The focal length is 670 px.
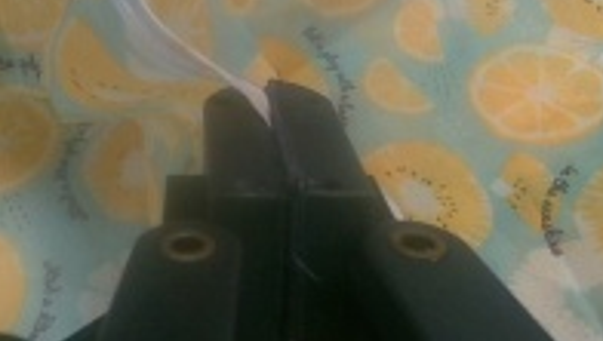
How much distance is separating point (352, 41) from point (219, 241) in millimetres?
214

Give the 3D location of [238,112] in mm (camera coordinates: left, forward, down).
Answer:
(10, 105, -9)

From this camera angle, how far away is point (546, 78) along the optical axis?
0.261m

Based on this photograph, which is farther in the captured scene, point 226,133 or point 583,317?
point 583,317

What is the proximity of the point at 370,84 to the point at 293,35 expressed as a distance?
0.037 metres

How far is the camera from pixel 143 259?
6.9cm

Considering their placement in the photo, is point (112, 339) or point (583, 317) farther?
point (583, 317)

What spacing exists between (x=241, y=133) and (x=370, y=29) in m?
0.194

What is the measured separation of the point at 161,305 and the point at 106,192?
166 mm

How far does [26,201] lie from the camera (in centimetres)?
22.2

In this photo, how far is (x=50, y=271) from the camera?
0.215m

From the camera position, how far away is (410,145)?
0.816 feet

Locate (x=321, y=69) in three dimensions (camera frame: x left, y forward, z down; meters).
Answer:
(-0.007, 0.270, -0.041)

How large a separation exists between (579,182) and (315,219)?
0.178m

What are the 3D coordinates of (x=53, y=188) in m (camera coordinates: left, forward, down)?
(0.085, 0.223, 0.007)

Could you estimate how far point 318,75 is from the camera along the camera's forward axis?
0.879 ft

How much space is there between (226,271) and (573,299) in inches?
6.78

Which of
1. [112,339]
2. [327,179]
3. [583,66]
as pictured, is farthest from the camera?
[583,66]

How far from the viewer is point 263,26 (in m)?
0.270

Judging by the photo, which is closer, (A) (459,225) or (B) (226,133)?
(B) (226,133)

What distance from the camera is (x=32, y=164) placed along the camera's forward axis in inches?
8.84

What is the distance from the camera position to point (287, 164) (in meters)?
0.086

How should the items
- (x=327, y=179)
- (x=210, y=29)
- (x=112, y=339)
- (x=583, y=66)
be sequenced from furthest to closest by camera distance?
(x=583, y=66) → (x=210, y=29) → (x=327, y=179) → (x=112, y=339)
